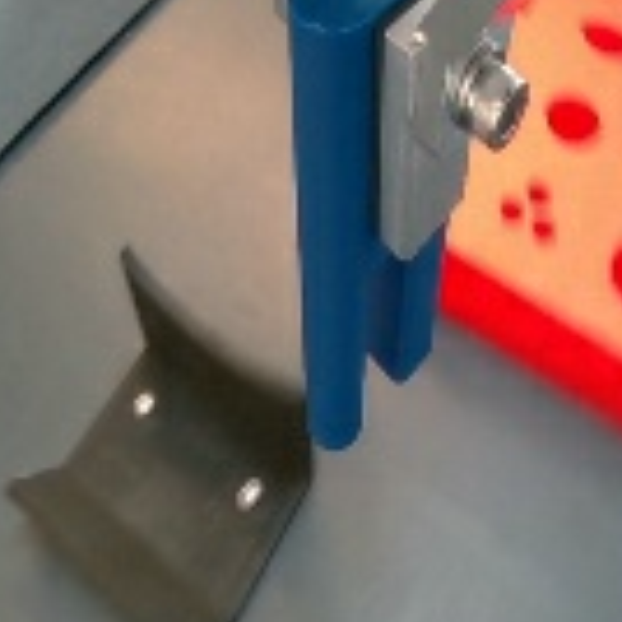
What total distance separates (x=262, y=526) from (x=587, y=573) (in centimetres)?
17.5

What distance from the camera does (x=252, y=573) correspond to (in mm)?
380

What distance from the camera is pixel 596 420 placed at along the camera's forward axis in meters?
0.42

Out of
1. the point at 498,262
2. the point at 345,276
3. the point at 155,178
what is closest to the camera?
the point at 345,276

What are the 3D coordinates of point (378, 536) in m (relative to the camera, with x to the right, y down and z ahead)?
(0.037, 0.092, 0.393)

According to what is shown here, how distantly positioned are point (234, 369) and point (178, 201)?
153 millimetres

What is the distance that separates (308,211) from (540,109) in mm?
364

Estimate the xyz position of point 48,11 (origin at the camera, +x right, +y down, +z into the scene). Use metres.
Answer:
(-0.193, -0.166, 0.540)

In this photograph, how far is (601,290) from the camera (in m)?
0.40

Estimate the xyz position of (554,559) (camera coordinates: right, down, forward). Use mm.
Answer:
(132, 101, 384)

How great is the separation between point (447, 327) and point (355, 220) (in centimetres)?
32.2

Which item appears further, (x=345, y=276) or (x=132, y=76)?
(x=132, y=76)

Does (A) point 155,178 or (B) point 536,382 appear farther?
(A) point 155,178

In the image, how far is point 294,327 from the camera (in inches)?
17.83

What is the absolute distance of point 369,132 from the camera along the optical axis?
0.414 ft

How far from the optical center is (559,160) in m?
0.44

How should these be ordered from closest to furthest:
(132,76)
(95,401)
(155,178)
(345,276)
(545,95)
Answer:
(345,276)
(95,401)
(545,95)
(155,178)
(132,76)

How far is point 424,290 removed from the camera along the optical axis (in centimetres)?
18.0

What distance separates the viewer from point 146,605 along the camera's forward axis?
348 millimetres

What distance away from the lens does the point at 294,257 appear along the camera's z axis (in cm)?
47.6

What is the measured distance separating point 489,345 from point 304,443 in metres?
0.13

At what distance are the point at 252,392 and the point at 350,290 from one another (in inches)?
9.17

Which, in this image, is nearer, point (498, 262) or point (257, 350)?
point (498, 262)
